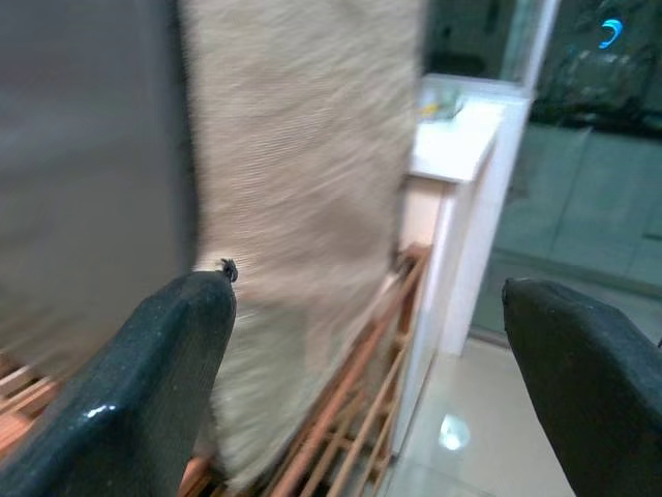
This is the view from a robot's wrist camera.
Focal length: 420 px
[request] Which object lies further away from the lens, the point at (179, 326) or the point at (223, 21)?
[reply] The point at (223, 21) is the more distant one.
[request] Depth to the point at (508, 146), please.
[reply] Its depth is about 1040 millimetres.
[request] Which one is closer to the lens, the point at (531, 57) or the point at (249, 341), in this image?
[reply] I'd say the point at (249, 341).
